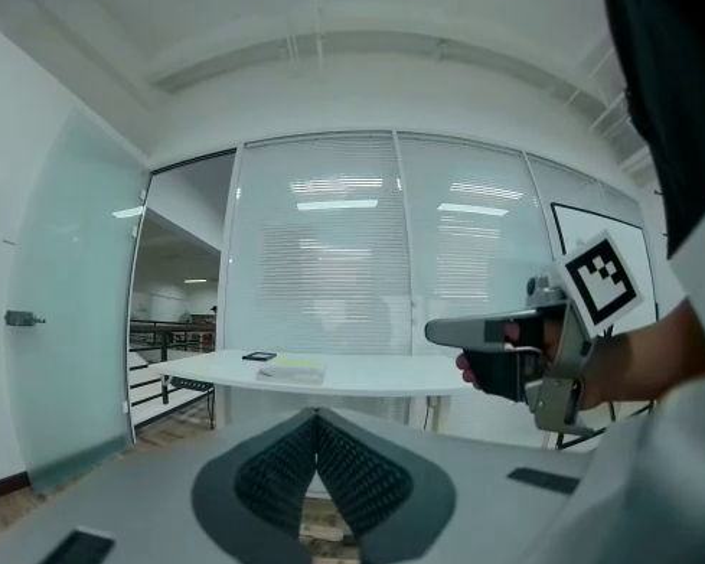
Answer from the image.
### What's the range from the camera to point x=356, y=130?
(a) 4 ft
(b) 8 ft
(a)

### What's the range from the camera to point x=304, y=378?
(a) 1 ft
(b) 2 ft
(b)

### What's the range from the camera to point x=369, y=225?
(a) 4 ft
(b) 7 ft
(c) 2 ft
(a)

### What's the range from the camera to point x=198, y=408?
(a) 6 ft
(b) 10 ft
(a)

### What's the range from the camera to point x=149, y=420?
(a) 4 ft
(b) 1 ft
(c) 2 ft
(a)

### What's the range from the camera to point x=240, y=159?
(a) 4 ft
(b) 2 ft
(a)

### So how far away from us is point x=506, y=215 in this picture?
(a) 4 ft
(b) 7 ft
(a)

